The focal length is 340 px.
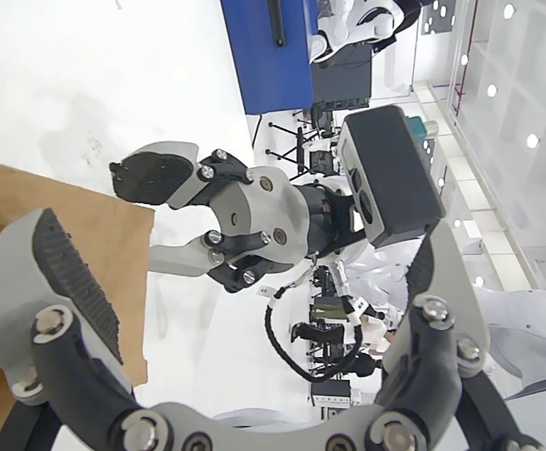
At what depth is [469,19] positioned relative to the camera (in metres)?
6.055

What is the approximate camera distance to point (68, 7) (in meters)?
0.219

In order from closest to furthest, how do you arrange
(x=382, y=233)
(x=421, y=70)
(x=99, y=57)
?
(x=382, y=233) < (x=99, y=57) < (x=421, y=70)

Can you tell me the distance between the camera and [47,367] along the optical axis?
0.066 metres

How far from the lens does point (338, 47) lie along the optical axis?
7.161 ft

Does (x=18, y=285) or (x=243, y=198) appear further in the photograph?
(x=243, y=198)

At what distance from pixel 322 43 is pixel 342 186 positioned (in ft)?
7.513

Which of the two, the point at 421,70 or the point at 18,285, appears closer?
the point at 18,285

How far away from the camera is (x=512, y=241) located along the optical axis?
5971mm

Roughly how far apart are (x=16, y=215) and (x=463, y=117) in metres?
8.248

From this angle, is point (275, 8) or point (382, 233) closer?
point (382, 233)

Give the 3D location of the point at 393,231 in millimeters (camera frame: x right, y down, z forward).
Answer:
(55, 3, 157)

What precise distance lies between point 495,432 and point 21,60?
0.266m

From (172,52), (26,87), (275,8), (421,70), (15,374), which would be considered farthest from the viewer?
(421,70)

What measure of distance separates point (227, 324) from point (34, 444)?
1.497ft

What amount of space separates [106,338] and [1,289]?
2.7 centimetres

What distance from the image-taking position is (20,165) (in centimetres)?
18.6

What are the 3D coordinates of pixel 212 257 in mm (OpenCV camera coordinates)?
(-35, 18, 195)

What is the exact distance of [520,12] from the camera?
5138 mm

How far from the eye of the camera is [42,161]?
20.1 centimetres

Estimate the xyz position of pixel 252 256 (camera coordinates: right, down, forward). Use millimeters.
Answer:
(-13, 20, 217)

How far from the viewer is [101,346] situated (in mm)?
80
